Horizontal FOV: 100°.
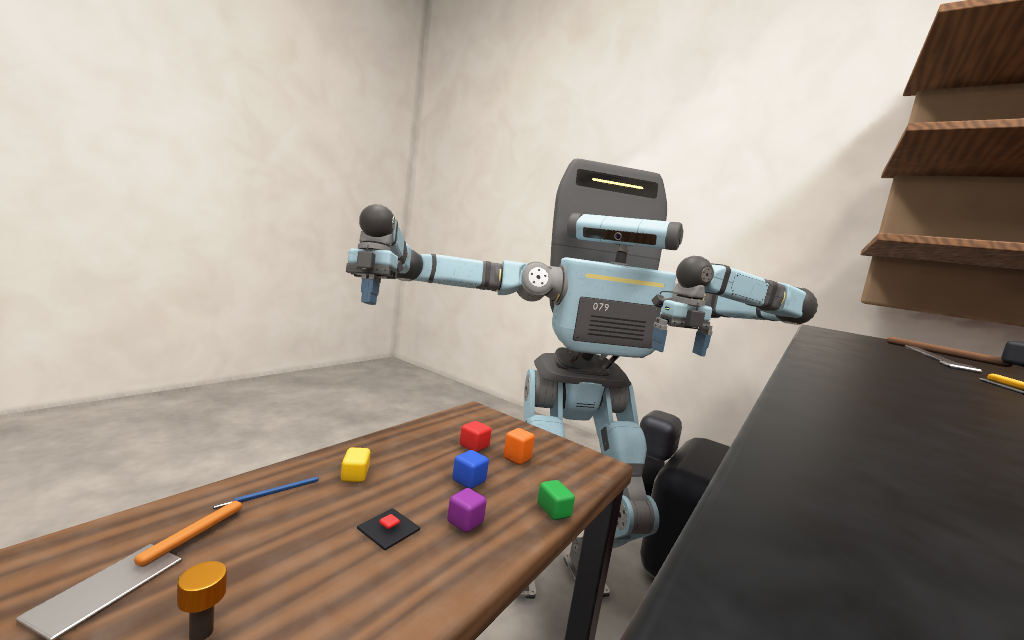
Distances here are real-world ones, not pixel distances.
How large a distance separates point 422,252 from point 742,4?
3.161m

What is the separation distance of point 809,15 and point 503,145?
2.194 m

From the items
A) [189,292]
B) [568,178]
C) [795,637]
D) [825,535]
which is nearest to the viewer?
[795,637]

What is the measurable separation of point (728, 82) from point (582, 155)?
1042mm

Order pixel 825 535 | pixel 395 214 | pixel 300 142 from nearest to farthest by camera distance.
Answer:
1. pixel 825 535
2. pixel 300 142
3. pixel 395 214

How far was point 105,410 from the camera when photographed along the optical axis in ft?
8.773

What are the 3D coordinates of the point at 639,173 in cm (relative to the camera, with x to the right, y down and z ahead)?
(46.9, -53.9, 158.1)

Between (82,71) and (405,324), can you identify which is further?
(405,324)

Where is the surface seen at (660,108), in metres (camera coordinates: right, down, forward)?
(1.020, -1.453, 2.953)

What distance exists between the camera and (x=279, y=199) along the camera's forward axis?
3.436 metres

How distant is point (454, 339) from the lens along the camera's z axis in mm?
4180

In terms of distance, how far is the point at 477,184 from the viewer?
12.852 ft

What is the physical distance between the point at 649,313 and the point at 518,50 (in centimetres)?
312.1

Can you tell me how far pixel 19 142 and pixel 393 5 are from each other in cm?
291.9

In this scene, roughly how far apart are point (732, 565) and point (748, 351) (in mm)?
2892

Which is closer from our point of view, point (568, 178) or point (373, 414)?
point (568, 178)

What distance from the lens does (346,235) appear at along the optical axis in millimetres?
3974

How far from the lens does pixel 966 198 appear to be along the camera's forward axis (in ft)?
6.598

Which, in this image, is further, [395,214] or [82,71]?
[395,214]

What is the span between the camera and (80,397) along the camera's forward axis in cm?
271.7

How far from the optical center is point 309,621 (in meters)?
0.497

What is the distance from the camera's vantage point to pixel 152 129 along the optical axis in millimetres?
2733

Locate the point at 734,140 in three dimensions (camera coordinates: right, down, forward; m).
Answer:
(1.399, -1.129, 2.703)
